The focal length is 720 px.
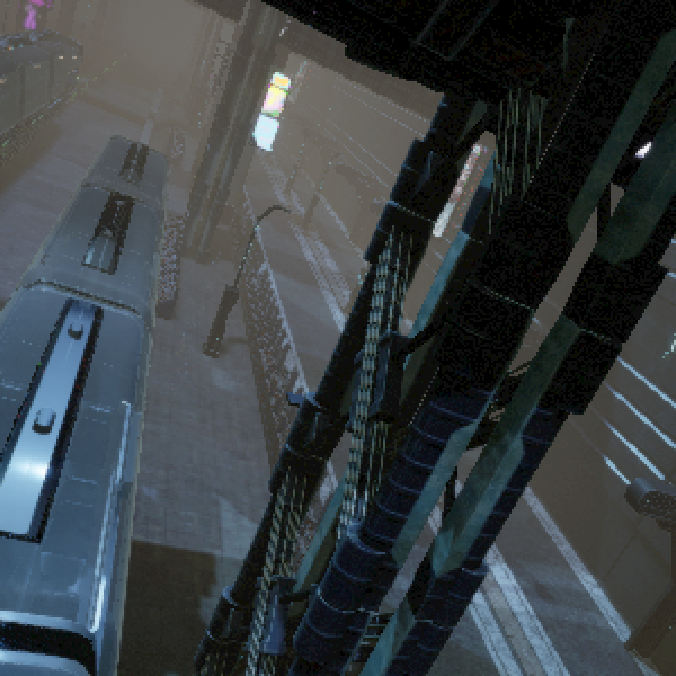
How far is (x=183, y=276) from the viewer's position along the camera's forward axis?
32872 mm

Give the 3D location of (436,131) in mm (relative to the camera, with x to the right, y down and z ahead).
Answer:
(998, -1973, 7364)

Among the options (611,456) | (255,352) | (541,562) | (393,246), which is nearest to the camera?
(393,246)

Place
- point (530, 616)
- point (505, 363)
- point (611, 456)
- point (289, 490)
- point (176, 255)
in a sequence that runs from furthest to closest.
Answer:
point (176, 255)
point (611, 456)
point (530, 616)
point (289, 490)
point (505, 363)

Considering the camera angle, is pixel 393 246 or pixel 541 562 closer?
pixel 393 246

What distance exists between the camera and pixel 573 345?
5450mm

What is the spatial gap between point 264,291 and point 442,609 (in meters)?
27.5

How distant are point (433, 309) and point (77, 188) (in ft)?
128

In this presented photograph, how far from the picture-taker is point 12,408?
1046 cm

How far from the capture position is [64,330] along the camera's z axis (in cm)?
1094

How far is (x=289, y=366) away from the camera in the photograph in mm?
28011

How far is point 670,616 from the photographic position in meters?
17.9

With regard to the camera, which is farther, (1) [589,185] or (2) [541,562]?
(2) [541,562]

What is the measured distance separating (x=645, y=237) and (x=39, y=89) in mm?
44069

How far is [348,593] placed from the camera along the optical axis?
5955 mm

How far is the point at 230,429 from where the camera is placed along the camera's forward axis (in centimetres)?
2150

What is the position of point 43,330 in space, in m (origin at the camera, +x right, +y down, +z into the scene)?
(-5.10, -0.04, 13.37)

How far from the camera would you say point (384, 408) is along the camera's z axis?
6.45 metres

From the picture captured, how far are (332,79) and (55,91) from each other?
40405 mm

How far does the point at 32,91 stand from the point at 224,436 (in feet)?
99.9

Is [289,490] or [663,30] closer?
[663,30]

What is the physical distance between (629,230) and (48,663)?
577cm
